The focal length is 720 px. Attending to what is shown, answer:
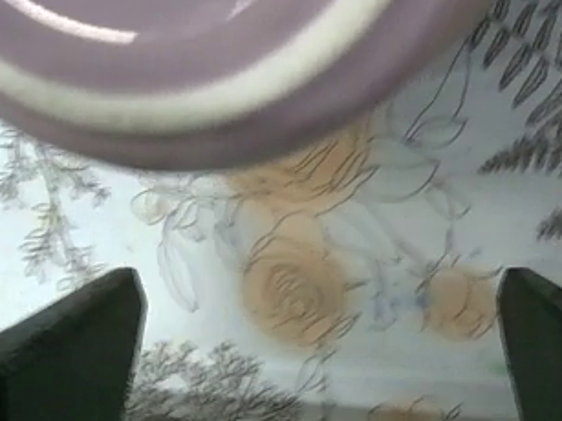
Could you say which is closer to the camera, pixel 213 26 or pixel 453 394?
pixel 213 26

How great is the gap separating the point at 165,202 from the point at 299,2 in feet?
0.384

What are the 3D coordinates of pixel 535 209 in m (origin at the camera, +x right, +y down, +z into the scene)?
(0.056, 0.000, 0.154)

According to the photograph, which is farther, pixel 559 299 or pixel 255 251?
pixel 255 251

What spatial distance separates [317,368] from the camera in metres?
0.183

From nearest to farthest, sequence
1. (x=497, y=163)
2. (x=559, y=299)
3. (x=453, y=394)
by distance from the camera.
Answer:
(x=559, y=299) → (x=497, y=163) → (x=453, y=394)

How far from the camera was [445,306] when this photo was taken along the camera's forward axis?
16.7cm

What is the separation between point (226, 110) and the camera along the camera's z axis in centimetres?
7.4

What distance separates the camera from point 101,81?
3.05 inches

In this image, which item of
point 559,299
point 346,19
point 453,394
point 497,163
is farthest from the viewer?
point 453,394

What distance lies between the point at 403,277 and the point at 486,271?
1.9 cm

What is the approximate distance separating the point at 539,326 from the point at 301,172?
6.8cm

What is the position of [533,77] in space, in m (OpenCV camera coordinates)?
(0.052, -0.027, 0.145)

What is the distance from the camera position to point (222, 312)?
186 millimetres

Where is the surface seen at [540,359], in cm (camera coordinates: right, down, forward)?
(4.4, 2.5, 11.9)

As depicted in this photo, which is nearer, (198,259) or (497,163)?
(497,163)

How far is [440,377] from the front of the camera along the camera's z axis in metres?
0.173

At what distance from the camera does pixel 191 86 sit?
7.4cm

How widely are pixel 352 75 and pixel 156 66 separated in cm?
2.0

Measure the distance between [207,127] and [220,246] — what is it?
105mm

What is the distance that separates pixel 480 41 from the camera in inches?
5.73

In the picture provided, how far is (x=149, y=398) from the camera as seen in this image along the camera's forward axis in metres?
0.201

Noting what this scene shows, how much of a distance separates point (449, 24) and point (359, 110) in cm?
1.3
